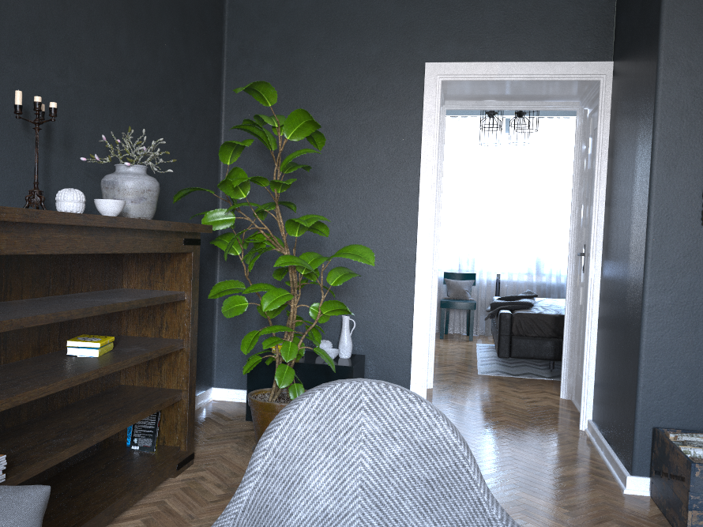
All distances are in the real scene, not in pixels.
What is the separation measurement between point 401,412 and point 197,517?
1605 millimetres

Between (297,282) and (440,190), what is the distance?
2120mm

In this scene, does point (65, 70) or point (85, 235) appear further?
point (65, 70)

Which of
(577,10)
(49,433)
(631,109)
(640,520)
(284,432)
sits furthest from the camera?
(577,10)

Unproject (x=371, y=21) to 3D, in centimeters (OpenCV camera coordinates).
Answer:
(13, -156, 457)

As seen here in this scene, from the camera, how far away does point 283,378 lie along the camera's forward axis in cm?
340

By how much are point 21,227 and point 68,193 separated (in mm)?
599

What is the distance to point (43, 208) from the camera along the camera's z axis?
254 cm

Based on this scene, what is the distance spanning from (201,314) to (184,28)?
5.77 ft

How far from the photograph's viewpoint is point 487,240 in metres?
8.92

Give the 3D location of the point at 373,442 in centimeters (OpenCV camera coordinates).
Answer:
(5, 38, 149)

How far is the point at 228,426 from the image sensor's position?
13.5 feet

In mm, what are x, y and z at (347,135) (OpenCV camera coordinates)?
(-29, -839, 4615)

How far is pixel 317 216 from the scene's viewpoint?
3.65 metres

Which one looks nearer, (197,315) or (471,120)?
(197,315)

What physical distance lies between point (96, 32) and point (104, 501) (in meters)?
2.03

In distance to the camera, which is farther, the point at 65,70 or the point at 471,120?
the point at 471,120

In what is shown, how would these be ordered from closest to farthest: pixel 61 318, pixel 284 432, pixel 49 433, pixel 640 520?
1. pixel 284 432
2. pixel 61 318
3. pixel 49 433
4. pixel 640 520

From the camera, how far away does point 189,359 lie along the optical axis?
130 inches

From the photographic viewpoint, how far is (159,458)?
318 centimetres

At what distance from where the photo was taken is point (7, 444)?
2382mm

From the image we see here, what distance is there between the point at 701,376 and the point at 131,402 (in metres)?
2.57

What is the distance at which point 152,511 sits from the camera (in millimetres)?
2784
